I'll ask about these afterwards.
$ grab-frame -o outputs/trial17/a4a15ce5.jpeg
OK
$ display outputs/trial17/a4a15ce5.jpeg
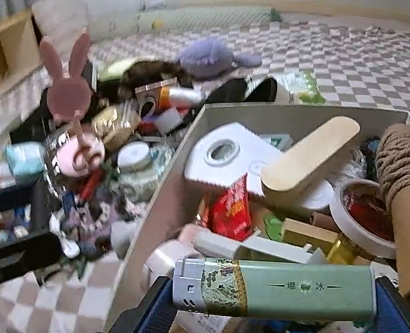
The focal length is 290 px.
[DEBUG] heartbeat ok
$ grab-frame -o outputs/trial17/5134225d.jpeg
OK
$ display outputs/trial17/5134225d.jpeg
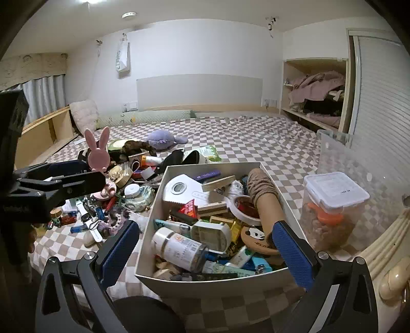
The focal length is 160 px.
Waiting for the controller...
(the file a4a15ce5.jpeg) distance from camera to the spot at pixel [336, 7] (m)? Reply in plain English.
The spot at pixel [336, 7] sits about 1.089 m away.
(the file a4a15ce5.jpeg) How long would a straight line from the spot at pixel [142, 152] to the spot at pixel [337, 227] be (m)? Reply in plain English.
That's roughly 0.306 m.
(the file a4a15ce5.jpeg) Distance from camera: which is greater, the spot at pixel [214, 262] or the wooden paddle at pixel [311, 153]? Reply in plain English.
The wooden paddle at pixel [311, 153] is the farther one.
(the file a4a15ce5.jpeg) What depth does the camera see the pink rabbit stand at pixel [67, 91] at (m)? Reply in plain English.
Somewhere near 0.393 m.
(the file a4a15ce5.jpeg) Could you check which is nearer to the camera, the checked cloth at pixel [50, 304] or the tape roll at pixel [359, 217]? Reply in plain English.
The tape roll, by the look of it.
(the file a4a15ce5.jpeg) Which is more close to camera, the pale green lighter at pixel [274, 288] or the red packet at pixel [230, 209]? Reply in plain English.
The closer one is the pale green lighter.
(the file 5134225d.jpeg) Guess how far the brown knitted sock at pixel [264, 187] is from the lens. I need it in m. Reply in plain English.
Depth: 0.278 m.
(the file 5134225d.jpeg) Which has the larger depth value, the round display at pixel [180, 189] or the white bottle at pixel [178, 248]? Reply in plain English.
Farther: the round display
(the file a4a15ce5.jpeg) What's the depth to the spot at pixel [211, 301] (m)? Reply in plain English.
About 0.097 m.
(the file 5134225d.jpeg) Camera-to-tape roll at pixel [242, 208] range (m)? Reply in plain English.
Roughly 0.285 m.
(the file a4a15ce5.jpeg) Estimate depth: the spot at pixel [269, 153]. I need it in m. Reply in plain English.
It's 0.278 m away.
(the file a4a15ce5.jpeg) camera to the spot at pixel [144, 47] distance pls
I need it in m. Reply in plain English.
Roughly 1.076 m from the viewpoint.
